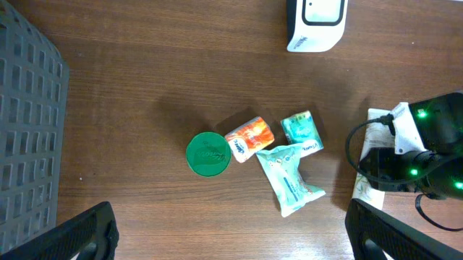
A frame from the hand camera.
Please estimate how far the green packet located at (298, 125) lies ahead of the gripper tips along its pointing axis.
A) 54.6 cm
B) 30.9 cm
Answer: B) 30.9 cm
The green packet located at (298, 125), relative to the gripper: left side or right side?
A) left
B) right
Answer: B) right
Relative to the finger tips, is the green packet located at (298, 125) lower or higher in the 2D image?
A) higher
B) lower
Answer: A) higher
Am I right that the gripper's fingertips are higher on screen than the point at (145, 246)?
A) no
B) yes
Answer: B) yes
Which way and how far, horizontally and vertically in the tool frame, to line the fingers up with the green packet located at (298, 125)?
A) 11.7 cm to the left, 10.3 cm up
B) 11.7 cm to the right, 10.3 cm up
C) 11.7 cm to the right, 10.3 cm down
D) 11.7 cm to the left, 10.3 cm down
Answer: C) 11.7 cm to the right, 10.3 cm down
